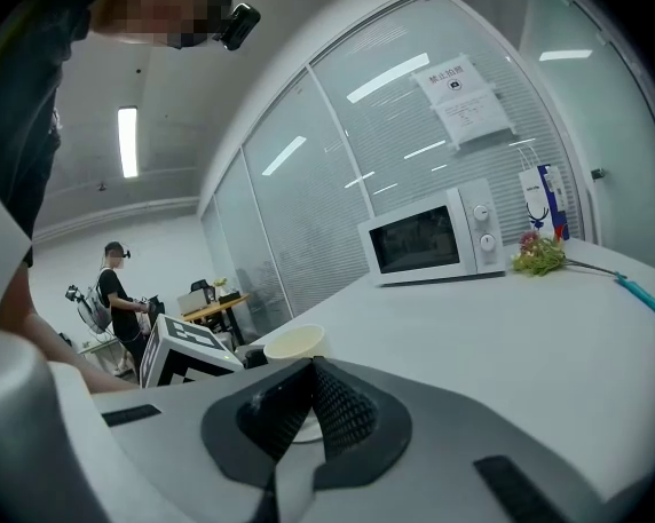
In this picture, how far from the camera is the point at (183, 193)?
2706 mm
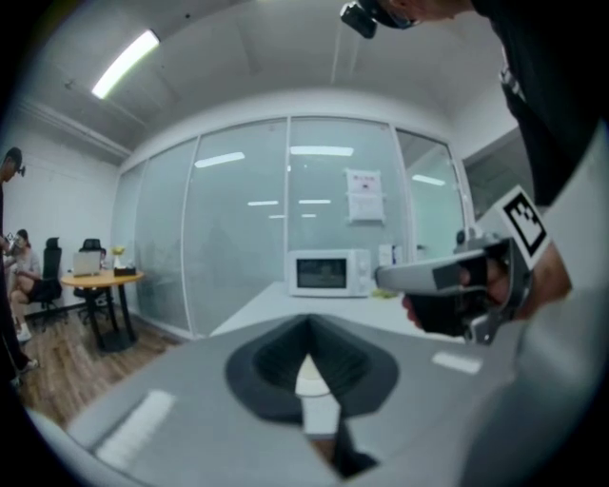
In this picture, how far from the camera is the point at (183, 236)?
1158 mm
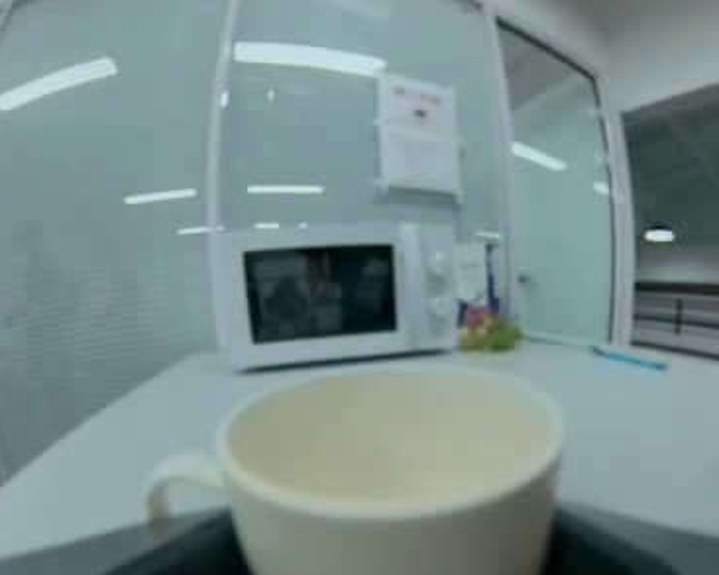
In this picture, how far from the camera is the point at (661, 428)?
169 mm
